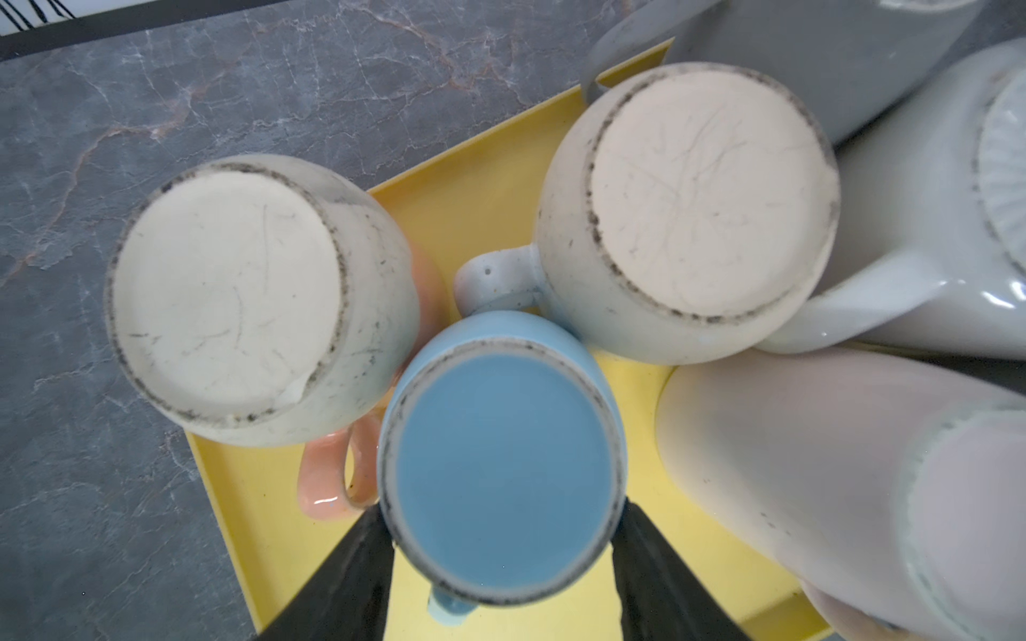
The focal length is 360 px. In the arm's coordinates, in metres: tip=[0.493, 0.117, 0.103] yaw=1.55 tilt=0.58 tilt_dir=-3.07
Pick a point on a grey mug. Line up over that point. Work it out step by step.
Grey mug: pixel (805, 54)
Going straight down, the gripper lands at: (497, 522)
Gap right in the picture ≈ 0.090 m
Gap up in the picture ≈ 0.123 m
Picture right, in the arm's axes = (cos(yaw), sin(yaw)) = (cos(1.55), sin(1.55)) = (0.021, 1.000)
Picture up, in the arm's axes = (-sin(yaw), cos(yaw)) = (-1.000, 0.021)
Move = gap right · picture right + gap up · picture up = 0.090 · (0.021, 1.000) + 0.123 · (-1.000, 0.021) = (-0.121, 0.093) m
Target = tip + move = (0.493, 0.117) + (-0.121, 0.093) = (0.372, 0.210) m
Length of the move = √((-0.121)² + 0.093²) = 0.153 m
Already lined up (within 0.02 m)? 0.153 ≥ 0.02, so no
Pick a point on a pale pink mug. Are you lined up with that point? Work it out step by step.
Pale pink mug: pixel (805, 460)
Going straight down, the gripper lands at: (497, 522)
Gap right in the picture ≈ 0.087 m
Gap up in the picture ≈ 0.014 m
Picture right, in the arm's axes = (cos(yaw), sin(yaw)) = (cos(1.55), sin(1.55)) = (0.021, 1.000)
Picture up, in the arm's axes = (-sin(yaw), cos(yaw)) = (-1.000, 0.021)
Move = gap right · picture right + gap up · picture up = 0.087 · (0.021, 1.000) + 0.014 · (-1.000, 0.021) = (-0.012, 0.087) m
Target = tip + move = (0.493, 0.117) + (-0.012, 0.087) = (0.481, 0.204) m
Length of the move = √((-0.012)² + 0.087²) = 0.088 m
Lined up (within 0.02 m)? 0.088 ≥ 0.02, so no
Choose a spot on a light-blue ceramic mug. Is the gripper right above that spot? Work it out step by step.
Light-blue ceramic mug: pixel (500, 460)
Going straight down, the gripper lands at: (497, 522)
Gap right in the picture ≈ 0.002 m
Gap up in the picture ≈ 0.019 m
Picture right, in the arm's axes = (cos(yaw), sin(yaw)) = (cos(1.55), sin(1.55)) = (0.021, 1.000)
Picture up, in the arm's axes = (-sin(yaw), cos(yaw)) = (-1.000, 0.021)
Move = gap right · picture right + gap up · picture up = 0.002 · (0.021, 1.000) + 0.019 · (-1.000, 0.021) = (-0.019, 0.002) m
Target = tip + move = (0.493, 0.117) + (-0.019, 0.002) = (0.474, 0.119) m
Length of the move = √((-0.019)² + 0.002²) = 0.019 m
Lined up (within 0.02 m)? 0.019 < 0.02, so yes
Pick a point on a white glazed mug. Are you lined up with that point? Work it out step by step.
White glazed mug: pixel (916, 222)
Going straight down, the gripper lands at: (497, 522)
Gap right in the picture ≈ 0.122 m
Gap up in the picture ≈ 0.078 m
Picture right, in the arm's axes = (cos(yaw), sin(yaw)) = (cos(1.55), sin(1.55)) = (0.021, 1.000)
Picture up, in the arm's axes = (-sin(yaw), cos(yaw)) = (-1.000, 0.021)
Move = gap right · picture right + gap up · picture up = 0.122 · (0.021, 1.000) + 0.078 · (-1.000, 0.021) = (-0.075, 0.124) m
Target = tip + move = (0.493, 0.117) + (-0.075, 0.124) = (0.418, 0.241) m
Length of the move = √((-0.075)² + 0.124²) = 0.145 m
Lined up (within 0.02 m)? 0.145 ≥ 0.02, so no
